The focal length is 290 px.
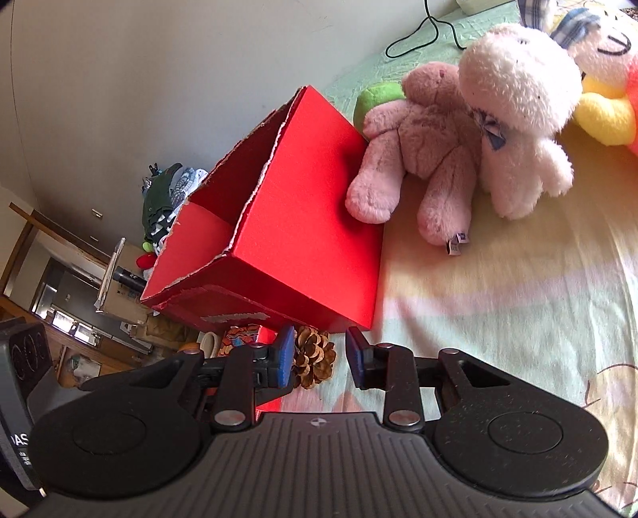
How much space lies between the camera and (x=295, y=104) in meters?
0.23

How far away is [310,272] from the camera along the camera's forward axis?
19.6 centimetres

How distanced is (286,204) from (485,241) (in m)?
0.14

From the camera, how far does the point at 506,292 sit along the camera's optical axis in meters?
0.16

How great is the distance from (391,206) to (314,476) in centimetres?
19.0

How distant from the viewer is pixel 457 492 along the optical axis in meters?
0.03

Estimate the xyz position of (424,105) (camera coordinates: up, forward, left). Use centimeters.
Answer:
(11.6, 19.7, -8.0)

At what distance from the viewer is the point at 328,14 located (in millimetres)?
472

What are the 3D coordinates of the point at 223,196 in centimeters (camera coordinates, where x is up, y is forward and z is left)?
(9.1, 41.9, 14.3)

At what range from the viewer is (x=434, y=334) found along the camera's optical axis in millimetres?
184

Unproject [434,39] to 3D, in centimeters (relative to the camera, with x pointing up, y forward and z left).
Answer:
(37.6, 38.3, -19.7)

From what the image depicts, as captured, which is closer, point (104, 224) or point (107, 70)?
point (107, 70)

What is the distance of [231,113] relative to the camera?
760 millimetres

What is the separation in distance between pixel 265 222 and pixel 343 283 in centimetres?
7.5

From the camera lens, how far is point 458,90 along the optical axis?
0.18 meters

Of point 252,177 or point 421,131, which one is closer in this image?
point 421,131

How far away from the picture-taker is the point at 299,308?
0.21 m

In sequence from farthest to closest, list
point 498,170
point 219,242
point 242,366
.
point 219,242 → point 498,170 → point 242,366

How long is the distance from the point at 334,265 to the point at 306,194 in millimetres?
55

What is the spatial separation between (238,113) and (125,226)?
1.27m

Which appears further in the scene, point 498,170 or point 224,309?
point 224,309

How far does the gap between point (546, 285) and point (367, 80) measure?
508mm

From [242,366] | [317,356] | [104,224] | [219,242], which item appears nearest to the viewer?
[242,366]
